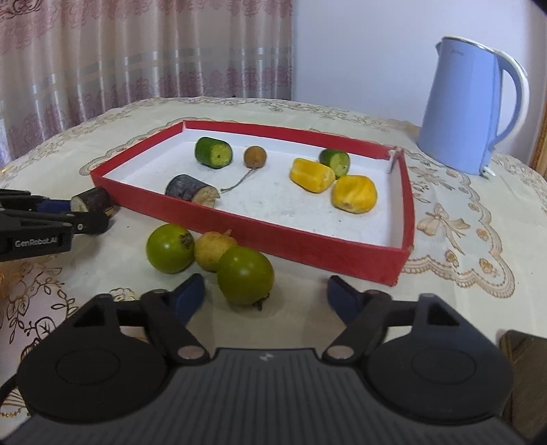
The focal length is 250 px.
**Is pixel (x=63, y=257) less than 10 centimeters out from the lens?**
No

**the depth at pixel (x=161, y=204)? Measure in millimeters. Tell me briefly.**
In this image, the depth of pixel (x=161, y=204) is roughly 201 millimeters.

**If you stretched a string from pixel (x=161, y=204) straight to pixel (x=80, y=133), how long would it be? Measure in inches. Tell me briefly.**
The straight-line distance between pixel (x=161, y=204) and pixel (x=80, y=133) is 20.3 inches.

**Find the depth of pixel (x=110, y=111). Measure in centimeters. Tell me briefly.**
Pixel (x=110, y=111) is at a depth of 68.5 centimeters.

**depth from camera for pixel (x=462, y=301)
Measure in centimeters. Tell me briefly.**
The camera sees pixel (x=462, y=301) at a depth of 14.2 centimeters.

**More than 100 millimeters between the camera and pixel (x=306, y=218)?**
Yes

